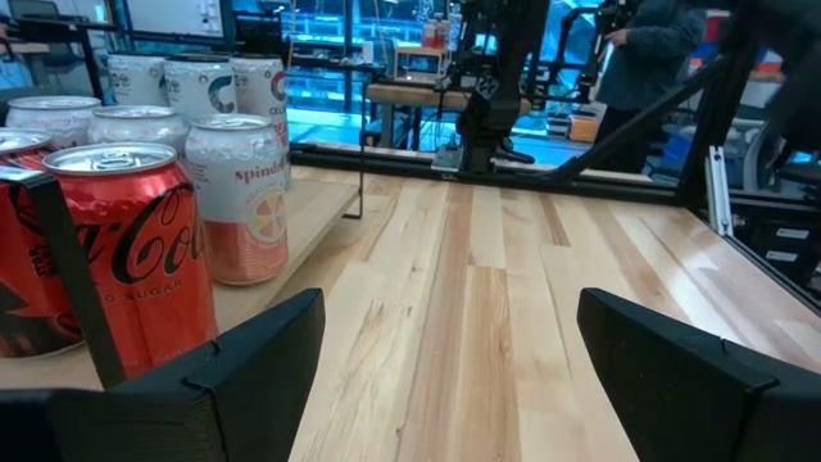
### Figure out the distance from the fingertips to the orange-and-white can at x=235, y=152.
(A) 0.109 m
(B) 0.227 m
(B)

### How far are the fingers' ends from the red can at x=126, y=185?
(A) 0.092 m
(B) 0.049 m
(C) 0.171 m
(C)

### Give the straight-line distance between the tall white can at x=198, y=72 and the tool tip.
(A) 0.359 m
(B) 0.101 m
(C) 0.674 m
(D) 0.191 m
(A)

